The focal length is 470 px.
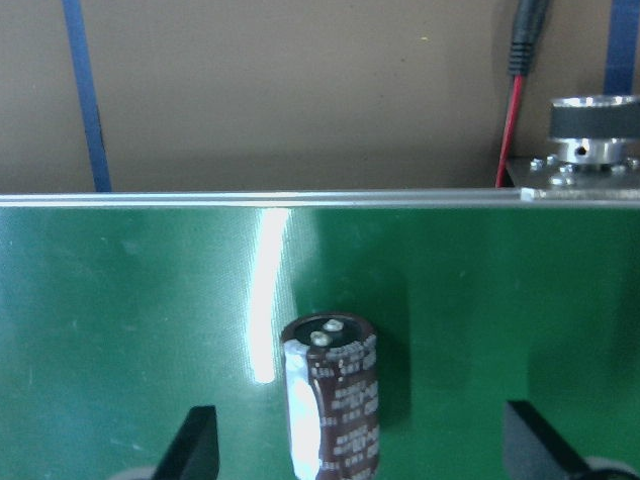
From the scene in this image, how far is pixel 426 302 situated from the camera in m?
0.153

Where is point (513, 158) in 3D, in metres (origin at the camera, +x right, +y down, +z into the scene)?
(0.081, -0.035, 0.196)

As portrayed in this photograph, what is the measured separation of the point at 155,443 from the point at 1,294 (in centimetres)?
9.3

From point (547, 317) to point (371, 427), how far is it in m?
0.066

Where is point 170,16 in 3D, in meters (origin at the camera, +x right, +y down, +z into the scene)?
(-0.070, -0.105, 0.220)

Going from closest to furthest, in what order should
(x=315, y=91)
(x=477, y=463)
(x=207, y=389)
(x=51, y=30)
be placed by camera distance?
(x=477, y=463)
(x=207, y=389)
(x=315, y=91)
(x=51, y=30)

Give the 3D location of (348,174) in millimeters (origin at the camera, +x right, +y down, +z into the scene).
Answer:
(13, -31, 218)

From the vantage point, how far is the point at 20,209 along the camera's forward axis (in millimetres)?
187

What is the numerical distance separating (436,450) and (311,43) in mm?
173

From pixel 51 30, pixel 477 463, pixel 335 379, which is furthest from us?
pixel 51 30

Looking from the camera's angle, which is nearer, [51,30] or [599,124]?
[599,124]

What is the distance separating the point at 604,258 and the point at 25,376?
23.9cm

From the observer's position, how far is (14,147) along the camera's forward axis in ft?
0.871

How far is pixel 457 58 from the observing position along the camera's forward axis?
0.627 ft

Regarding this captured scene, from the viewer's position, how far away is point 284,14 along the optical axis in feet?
0.674

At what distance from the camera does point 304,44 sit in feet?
0.678

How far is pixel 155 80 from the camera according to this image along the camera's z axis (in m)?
0.231

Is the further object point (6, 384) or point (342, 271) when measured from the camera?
point (6, 384)

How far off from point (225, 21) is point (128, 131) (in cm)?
7.7

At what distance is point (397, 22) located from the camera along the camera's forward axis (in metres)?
0.194

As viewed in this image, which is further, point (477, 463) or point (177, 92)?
point (177, 92)

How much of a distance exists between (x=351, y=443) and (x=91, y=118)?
20.7cm

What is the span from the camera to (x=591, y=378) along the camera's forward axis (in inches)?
5.73
